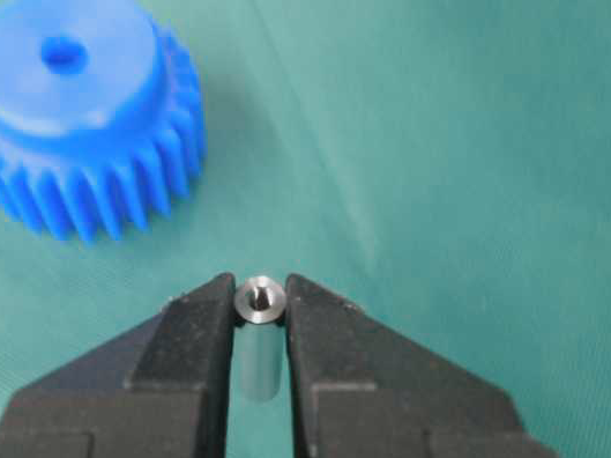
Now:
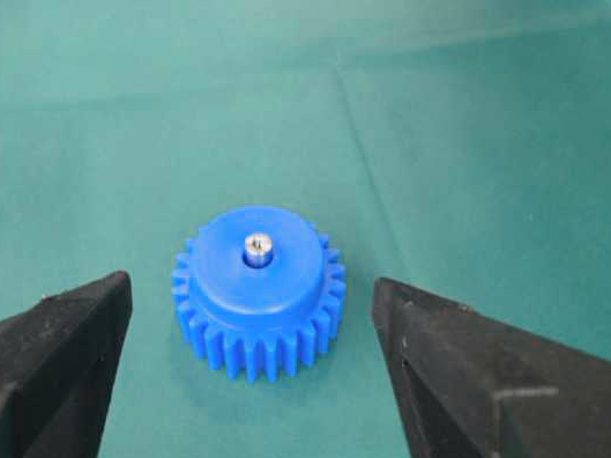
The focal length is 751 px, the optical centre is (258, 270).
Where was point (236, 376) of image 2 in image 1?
[65, 236]
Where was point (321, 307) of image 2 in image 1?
[166, 123]
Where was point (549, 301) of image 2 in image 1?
[477, 104]
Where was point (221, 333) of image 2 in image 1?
[22, 169]
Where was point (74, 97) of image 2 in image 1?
out of view
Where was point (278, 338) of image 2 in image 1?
[107, 170]
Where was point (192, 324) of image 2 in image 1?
out of view
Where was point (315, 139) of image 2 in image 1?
out of view
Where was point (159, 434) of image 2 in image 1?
out of view
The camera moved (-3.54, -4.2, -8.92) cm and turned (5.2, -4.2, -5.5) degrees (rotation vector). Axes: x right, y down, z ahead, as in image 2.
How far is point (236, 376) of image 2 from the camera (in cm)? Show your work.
In image 1: (65, 236)
Lens distortion: small
Without the rotation = (65, 236) rotated by (-5.2, 4.2, 5.5) degrees = (124, 289)
Parallax in x = 124 − 236 = -112 px
Pixels from centre = 124 − 258 = -134 px
Depth = (focal length × move right − pixels from centre × move ahead) / parallax = (751 × (-3.54) − (-134) × (-8.92)) / (-112) = (-2658.54 − 1195.28) / (-112) = -3853.82 / (-112) = 34.4 cm
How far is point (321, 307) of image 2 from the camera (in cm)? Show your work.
In image 1: (166, 123)
Lens distortion: small
Without the rotation = (166, 123) rotated by (-5.2, 4.2, 5.5) degrees = (233, 188)
Parallax in y = 188 − 307 = -119 px
Pixels from centre = 188 − 270 = -82 px
Depth = (focal length × move down − pixels from centre × move ahead) / parallax = (751 × (-4.2) − (-82) × (-8.92)) / (-119) = (-3154.2 − 731.44) / (-119) = -3885.64 / (-119) = 32.7 cm
